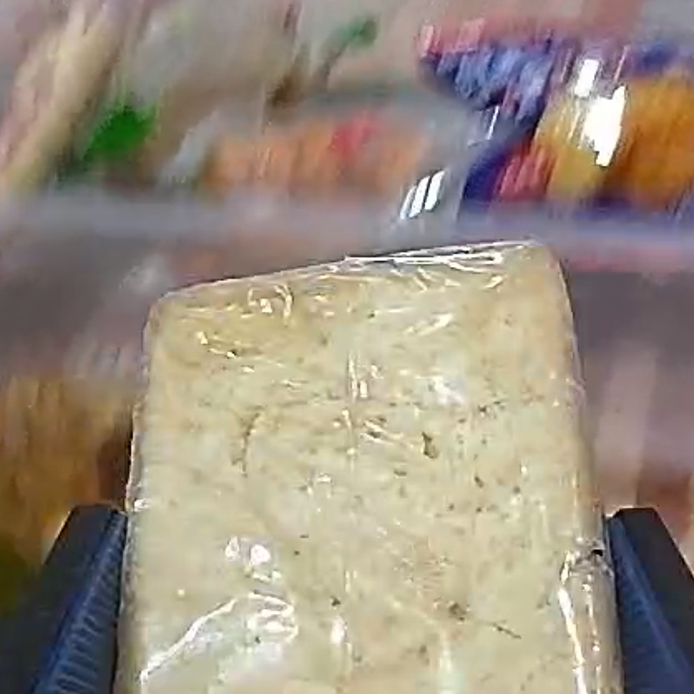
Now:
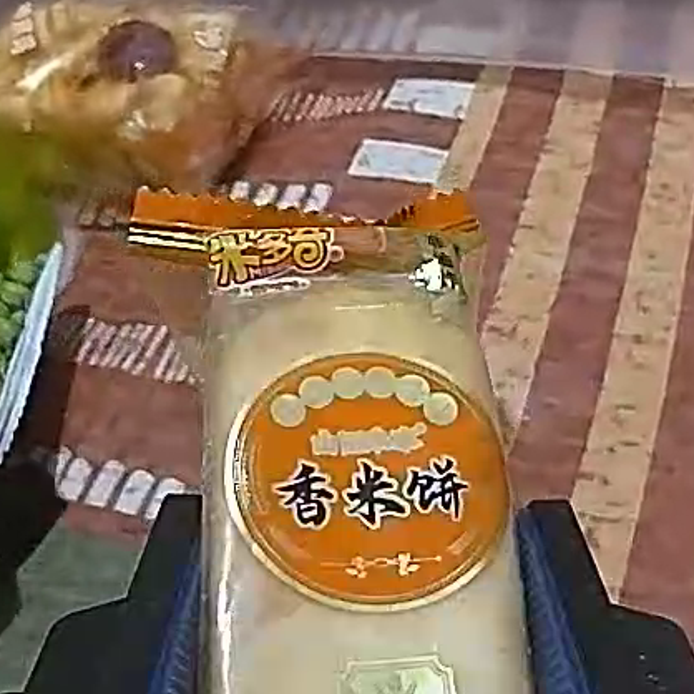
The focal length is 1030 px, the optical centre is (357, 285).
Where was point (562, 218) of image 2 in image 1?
hidden
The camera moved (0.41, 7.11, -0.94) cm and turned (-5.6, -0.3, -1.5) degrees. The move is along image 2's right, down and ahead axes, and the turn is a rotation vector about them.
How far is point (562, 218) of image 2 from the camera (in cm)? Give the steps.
Match in image 1: hidden, so can't triangulate
Depth ≈ 20.9 cm
